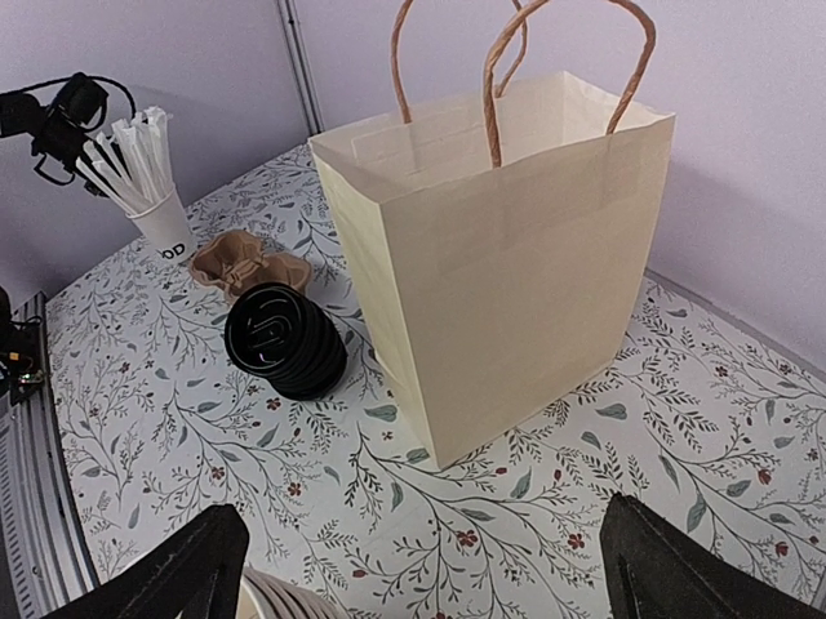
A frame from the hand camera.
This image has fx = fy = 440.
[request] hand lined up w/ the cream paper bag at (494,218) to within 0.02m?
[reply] No
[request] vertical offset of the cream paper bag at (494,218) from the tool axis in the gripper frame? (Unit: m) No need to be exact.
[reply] 0.04 up
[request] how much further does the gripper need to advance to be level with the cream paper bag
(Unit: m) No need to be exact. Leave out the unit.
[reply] 0.15
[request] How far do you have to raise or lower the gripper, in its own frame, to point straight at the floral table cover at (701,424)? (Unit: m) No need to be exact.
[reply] 0.17 down
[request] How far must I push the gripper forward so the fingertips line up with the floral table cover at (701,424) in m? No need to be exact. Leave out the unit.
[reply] 0.21
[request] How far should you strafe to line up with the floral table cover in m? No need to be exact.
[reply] 0.28 to the right
